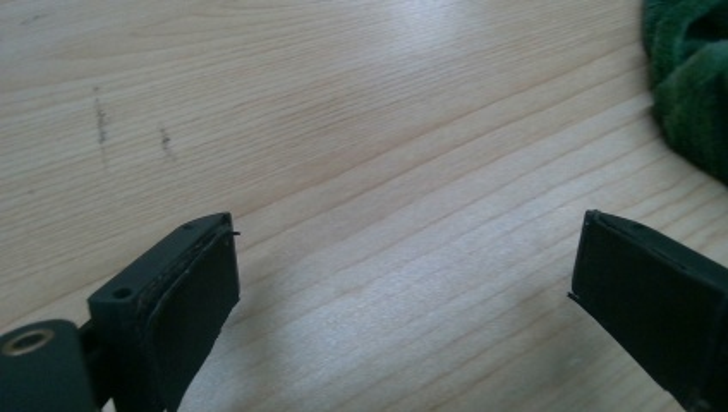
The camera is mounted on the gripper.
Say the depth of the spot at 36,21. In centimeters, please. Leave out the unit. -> 16.4
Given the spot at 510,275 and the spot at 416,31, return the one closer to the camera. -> spot at 510,275
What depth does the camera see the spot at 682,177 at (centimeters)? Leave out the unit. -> 12.3
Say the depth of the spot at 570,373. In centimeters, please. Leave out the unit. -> 9.7
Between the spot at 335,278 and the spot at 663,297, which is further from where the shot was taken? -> spot at 335,278
